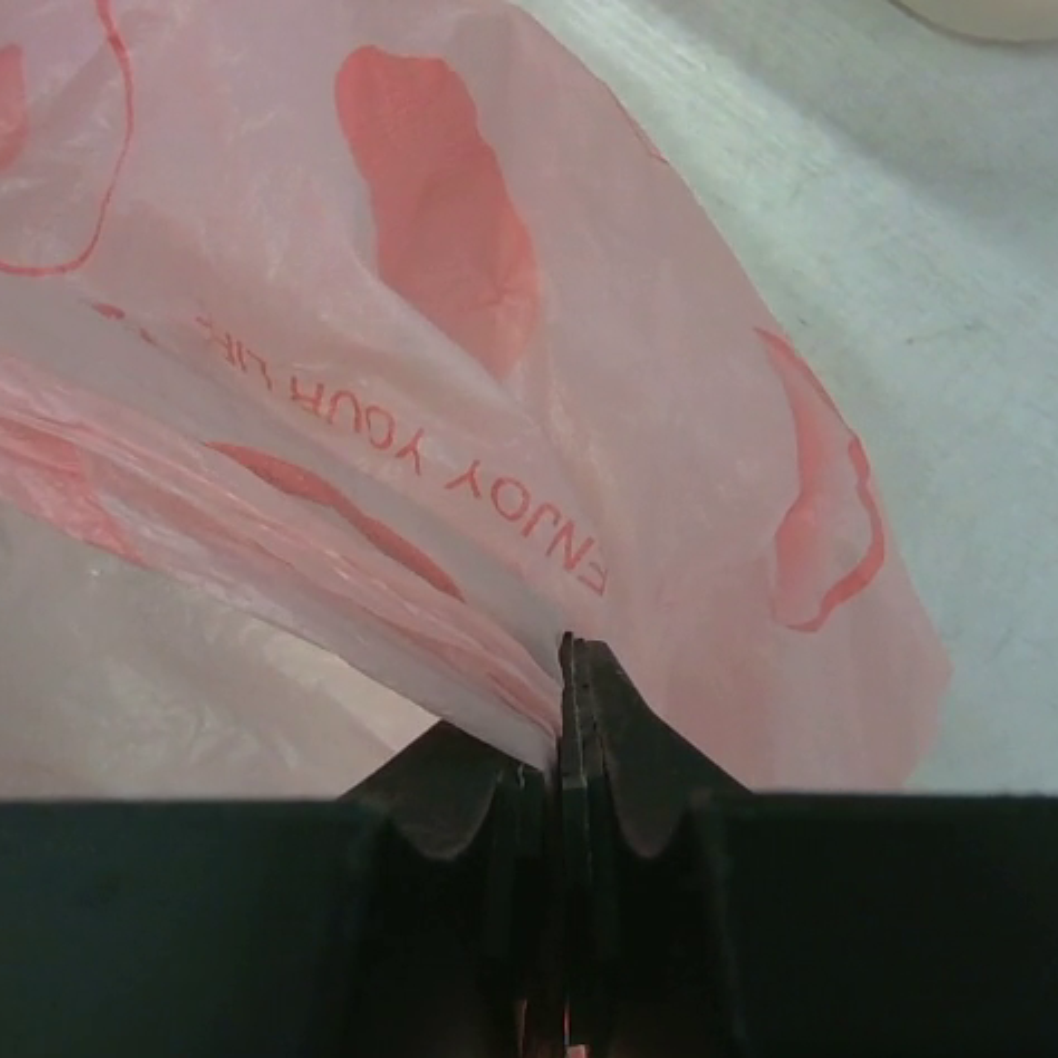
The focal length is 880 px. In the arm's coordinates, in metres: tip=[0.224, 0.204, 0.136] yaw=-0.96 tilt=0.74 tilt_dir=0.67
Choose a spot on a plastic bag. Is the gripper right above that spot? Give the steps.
Plastic bag: pixel (331, 311)
Going straight down, the gripper lands at: (569, 537)
Offset right in the picture ~ -0.056 m
Offset up in the picture ~ 0.063 m
Picture right, in the arm's axes = (cos(yaw), sin(yaw)) = (cos(-0.96), sin(-0.96)) = (0.574, -0.819)
Picture up, in the arm's axes = (-sin(yaw), cos(yaw)) = (0.819, 0.574)
Move = offset right * picture right + offset up * picture up = -0.056 * (0.574, -0.819) + 0.063 * (0.819, 0.574) = (0.019, 0.082) m
Target = tip + move = (0.224, 0.204) + (0.019, 0.082) = (0.243, 0.286) m
Length of the move = sqrt(0.019**2 + 0.082**2) = 0.084 m
Lined up (within 0.02 m)? 0.084 >= 0.02, so no
